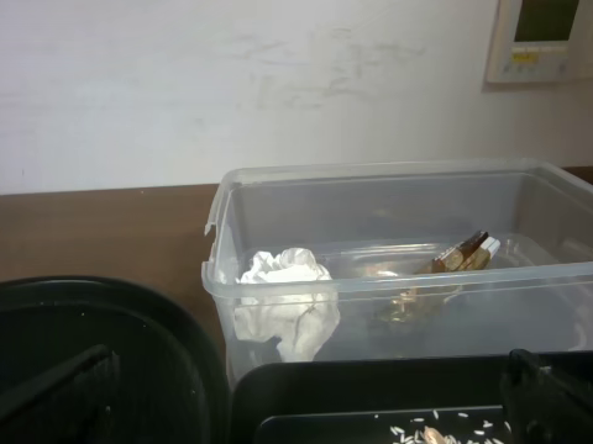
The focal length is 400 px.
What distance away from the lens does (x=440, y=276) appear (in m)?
0.236

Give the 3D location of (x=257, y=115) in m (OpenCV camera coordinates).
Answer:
(-0.056, -0.155, 0.584)

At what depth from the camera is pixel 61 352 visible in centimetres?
33.0

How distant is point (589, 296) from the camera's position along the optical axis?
260 millimetres

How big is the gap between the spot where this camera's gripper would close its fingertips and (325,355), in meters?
0.188

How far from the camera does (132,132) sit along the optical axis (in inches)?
22.88

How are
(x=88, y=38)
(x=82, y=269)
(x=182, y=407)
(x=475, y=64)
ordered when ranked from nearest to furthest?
(x=182, y=407) → (x=82, y=269) → (x=88, y=38) → (x=475, y=64)

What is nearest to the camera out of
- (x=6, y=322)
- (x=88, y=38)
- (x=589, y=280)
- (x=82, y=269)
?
(x=589, y=280)

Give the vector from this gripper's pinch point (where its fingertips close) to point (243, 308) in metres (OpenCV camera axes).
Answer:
(-0.033, 0.017, 0.143)

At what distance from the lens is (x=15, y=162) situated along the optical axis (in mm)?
586

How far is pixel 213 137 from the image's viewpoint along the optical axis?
0.594 metres

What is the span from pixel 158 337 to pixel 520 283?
0.917 ft

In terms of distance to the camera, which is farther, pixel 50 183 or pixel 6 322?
pixel 50 183

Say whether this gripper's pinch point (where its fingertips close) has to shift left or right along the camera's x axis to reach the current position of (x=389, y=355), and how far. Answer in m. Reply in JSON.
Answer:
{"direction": "right", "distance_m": 0.062}

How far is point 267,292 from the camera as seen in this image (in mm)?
232

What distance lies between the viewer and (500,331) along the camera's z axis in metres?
0.270

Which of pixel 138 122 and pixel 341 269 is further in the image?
pixel 138 122

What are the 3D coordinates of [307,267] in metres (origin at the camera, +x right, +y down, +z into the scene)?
(0.009, 0.036, 0.324)

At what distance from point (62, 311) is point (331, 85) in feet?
1.420

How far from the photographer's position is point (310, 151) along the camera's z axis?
0.617 metres

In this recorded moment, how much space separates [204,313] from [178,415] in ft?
0.345

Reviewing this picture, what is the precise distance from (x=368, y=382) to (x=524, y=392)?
195 millimetres

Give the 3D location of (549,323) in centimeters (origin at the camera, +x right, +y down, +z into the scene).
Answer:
(17.6, 7.1, 27.2)

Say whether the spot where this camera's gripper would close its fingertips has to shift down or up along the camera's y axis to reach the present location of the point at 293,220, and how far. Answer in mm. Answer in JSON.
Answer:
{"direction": "up", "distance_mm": 36}

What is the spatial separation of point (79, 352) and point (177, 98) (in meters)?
0.365

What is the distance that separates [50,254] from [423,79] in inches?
21.28

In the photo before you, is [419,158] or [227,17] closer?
[227,17]
